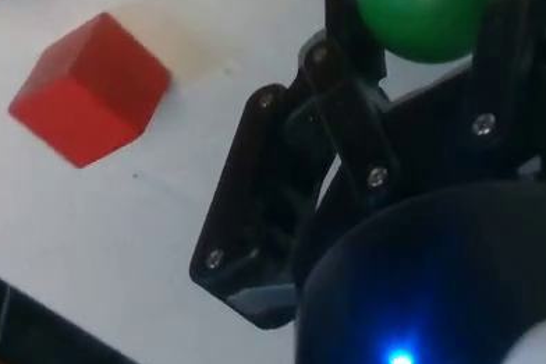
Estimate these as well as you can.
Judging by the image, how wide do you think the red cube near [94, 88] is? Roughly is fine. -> Around 7 cm, I'd say.
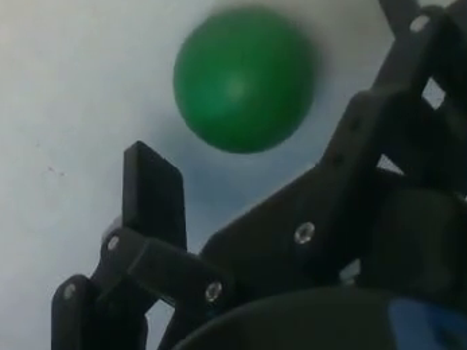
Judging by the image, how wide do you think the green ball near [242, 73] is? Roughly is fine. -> Around 4 cm, I'd say.
